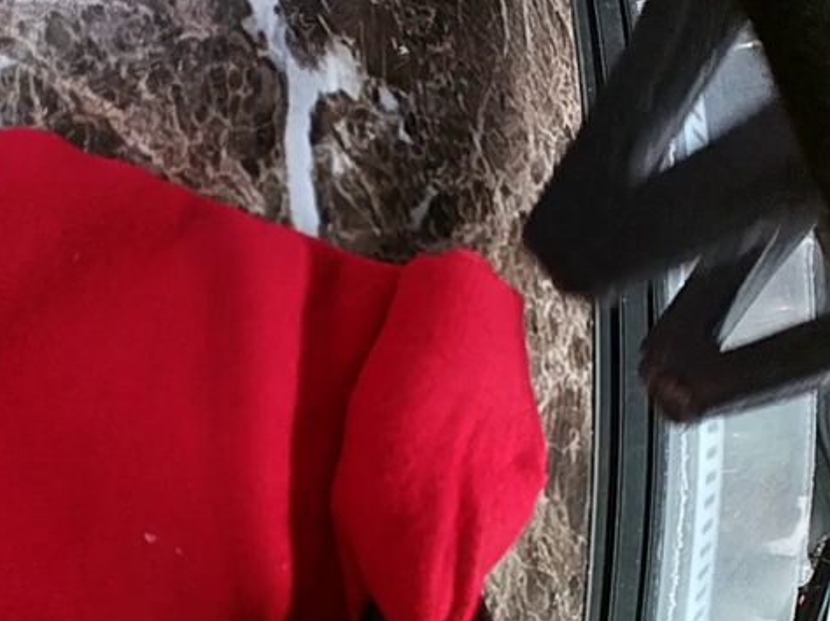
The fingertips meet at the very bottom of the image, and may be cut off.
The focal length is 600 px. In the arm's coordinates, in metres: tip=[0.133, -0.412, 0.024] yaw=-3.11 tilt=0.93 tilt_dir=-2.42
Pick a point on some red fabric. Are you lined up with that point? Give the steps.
Red fabric: pixel (170, 429)
Where the gripper would land if lowered vertically: (373, 591)
Error right in the image ≈ -0.039 m
Error up in the image ≈ 0.033 m
Image right, in the arm's axes = (cos(yaw), sin(yaw)) = (cos(-3.11), sin(-3.11)) = (-1.000, -0.032)
Image up, in the arm's axes = (-sin(yaw), cos(yaw)) = (0.032, -1.000)
Move = error right * image right + error up * image up = -0.039 * (-1.000, -0.032) + 0.033 * (0.032, -1.000) = (0.040, -0.032) m
New position = tip + move = (0.133, -0.412) + (0.040, -0.032) = (0.173, -0.444) m
Distance to move = sqrt(0.040^2 + (-0.032)^2) = 0.051 m
Lined up (within 0.02 m)? 0.051 >= 0.02, so no
